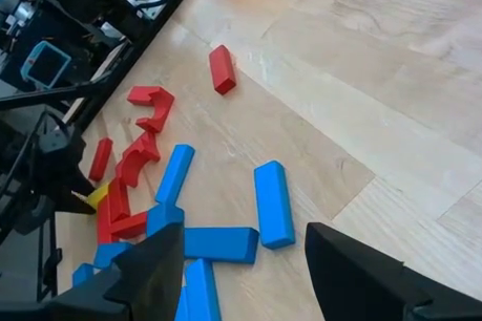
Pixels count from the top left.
Prompt: With x set to the yellow block at 99,194's center column, would img[:, :x] contain the blue block at 273,206's center?
Response: no

Prompt: If the long red block at 128,227 and the blue block at 273,206 traded places, would the blue block at 273,206 then be on the left or right of the long red block at 128,227 in the photo?
Response: left

Prompt: When rendering a z-buffer whose values increase with distance from the camera, which has the smaller value, the blue block at 273,206 or the yellow block at 99,194?
Response: the blue block

Prompt: From which side should air be blown at the yellow block at 99,194 to move it toward the photo's middle, left or right?
Response: left

Prompt: Suppose a toy car drives from the long red block at 128,227 straight to the photo's left side. Does it have to cross the middle of the photo?
Response: no

